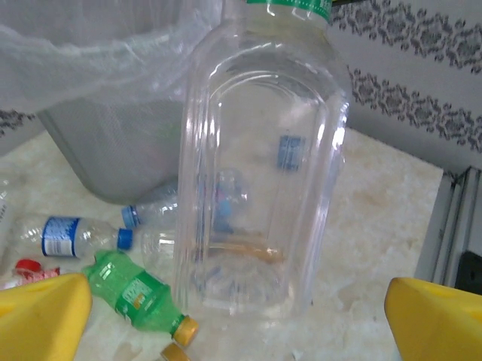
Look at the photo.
Operator: distance camera the green bottle
A rough figure will do. Spell it out.
Robot: three hundred forty-six millimetres
Operator: Camera view: the green bottle left or right of the gripper?
Robot: left
Operator: Which one, up or down in the camera frame, makes the tool point straight at the green bottle?
Robot: down
